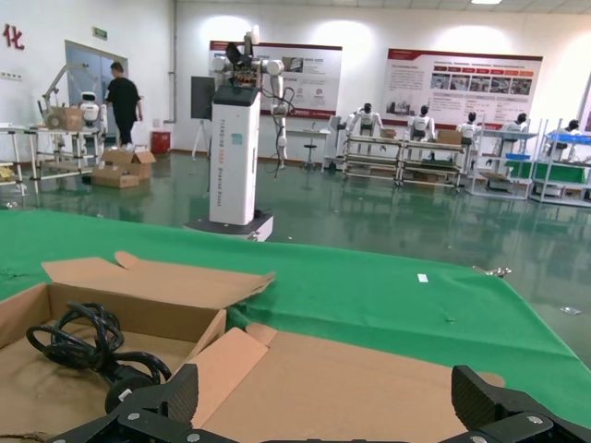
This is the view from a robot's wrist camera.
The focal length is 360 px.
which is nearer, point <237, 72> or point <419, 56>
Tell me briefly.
Checking point <237, 72> against point <419, 56>, the one with less depth is point <237, 72>.
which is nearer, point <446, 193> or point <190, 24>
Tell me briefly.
Checking point <446, 193> against point <190, 24>, the one with less depth is point <446, 193>.
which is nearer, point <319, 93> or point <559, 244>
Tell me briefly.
Checking point <319, 93> against point <559, 244>, the one with less depth is point <559, 244>.
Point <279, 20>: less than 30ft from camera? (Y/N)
Y
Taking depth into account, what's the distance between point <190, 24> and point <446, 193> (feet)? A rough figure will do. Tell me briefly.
Point <446, 193> lies at a distance from point <190, 24> of about 18ft.
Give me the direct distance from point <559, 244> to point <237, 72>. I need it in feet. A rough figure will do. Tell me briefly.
The distance of point <559, 244> from point <237, 72> is about 12ft.
